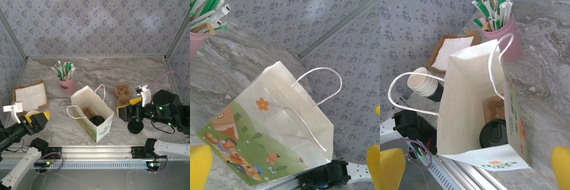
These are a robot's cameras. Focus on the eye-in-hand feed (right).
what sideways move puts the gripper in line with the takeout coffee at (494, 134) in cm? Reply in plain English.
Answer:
Maybe 4.0 cm right.
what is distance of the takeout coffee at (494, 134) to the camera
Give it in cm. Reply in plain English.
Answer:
Estimated at 35.2 cm.
